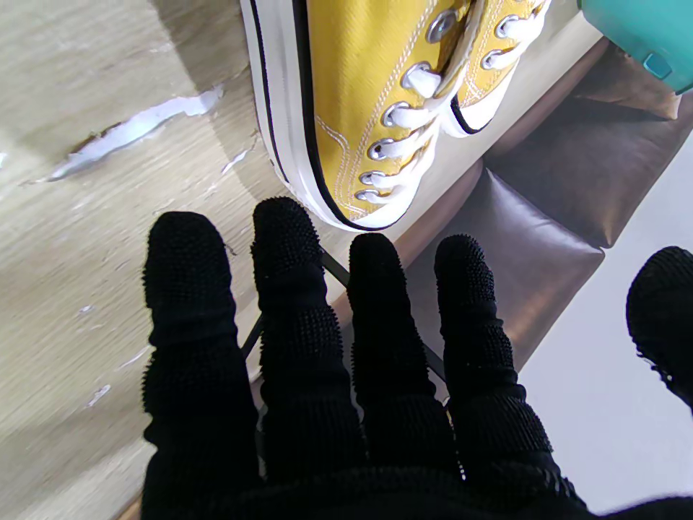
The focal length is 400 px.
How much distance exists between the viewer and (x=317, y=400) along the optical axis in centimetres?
9.2

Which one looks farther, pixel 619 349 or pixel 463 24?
pixel 619 349

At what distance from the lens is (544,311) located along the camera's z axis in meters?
0.467

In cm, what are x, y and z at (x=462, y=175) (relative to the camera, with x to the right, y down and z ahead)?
(15.9, -11.6, 52.3)

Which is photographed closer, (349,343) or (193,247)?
(193,247)

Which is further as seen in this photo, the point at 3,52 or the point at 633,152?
the point at 633,152

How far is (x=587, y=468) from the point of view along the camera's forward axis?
407 mm

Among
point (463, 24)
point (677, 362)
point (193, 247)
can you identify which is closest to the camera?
point (677, 362)

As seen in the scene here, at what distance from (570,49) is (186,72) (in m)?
0.551

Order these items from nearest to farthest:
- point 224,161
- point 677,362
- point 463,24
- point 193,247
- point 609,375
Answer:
point 677,362 → point 193,247 → point 463,24 → point 224,161 → point 609,375

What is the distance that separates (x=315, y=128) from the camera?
142mm

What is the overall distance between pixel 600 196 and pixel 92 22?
0.572 metres

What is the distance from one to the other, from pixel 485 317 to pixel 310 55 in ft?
0.305

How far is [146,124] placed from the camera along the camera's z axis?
0.442 ft

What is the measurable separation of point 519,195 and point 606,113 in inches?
7.61

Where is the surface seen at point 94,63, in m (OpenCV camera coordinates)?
(-0.066, -0.052, 0.110)

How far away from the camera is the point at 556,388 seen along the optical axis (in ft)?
1.430

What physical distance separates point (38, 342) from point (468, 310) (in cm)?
16.7

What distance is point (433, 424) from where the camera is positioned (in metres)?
0.102

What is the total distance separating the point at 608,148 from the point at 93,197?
2.006 ft

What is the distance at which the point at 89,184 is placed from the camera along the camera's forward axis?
0.135 meters

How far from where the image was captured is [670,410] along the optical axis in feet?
1.337

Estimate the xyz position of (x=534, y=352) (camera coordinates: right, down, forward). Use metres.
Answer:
(0.226, 0.110, 0.453)
